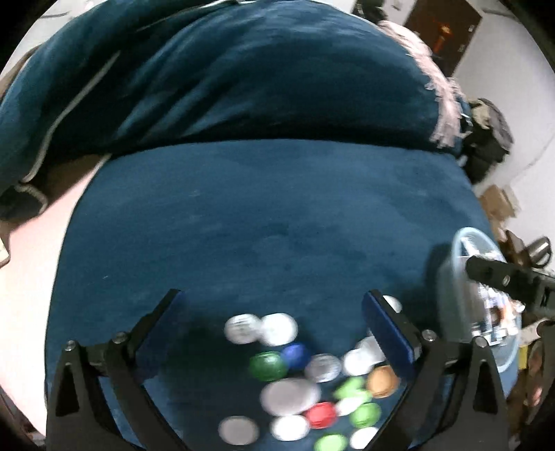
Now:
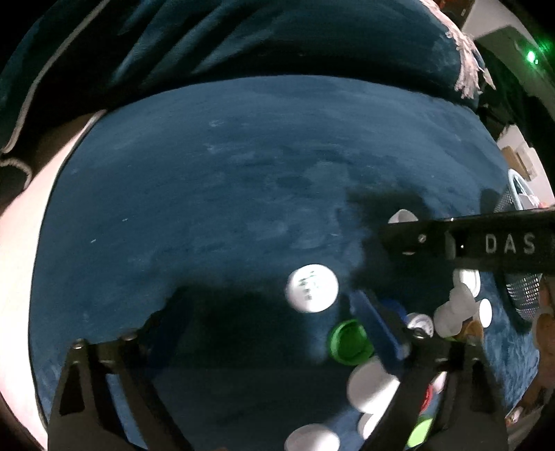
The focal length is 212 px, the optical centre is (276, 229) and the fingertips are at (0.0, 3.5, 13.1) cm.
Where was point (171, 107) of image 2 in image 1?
[164, 166]
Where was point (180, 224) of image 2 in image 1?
[167, 274]
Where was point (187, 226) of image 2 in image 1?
[172, 277]
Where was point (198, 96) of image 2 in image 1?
[186, 161]
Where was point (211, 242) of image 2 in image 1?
[189, 290]
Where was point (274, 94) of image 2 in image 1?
[251, 160]
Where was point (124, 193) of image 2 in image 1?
[124, 243]
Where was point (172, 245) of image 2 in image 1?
[161, 289]
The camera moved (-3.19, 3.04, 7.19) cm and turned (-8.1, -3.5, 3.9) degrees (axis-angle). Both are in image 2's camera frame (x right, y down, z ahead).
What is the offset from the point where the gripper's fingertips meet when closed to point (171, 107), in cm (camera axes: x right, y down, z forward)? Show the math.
Match in image 1: (164, 166)
Lens distortion: too large to triangulate
Depth ≈ 21.4 cm
Right of the camera ≈ -13.3 cm
Down from the camera ≈ -15.6 cm
Offset = (right, down, depth) - fingertips = (-13.3, -15.6, 21.4) - (0.0, 3.5, 13.1) = (-13.3, -19.1, 8.3) cm
Between the fingers? no
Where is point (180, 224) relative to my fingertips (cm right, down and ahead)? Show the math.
Match in image 1: (167, 274)
Lens distortion: too large to triangulate
Depth ≈ 14.5 cm
Right of the camera ≈ -7.1 cm
Down from the camera ≈ -0.4 cm
Offset = (right, down, depth) - fingertips = (-7.1, -0.4, 14.5) - (0.0, 3.5, 13.1) = (-7.1, -3.9, 1.4) cm
Between the fingers? no
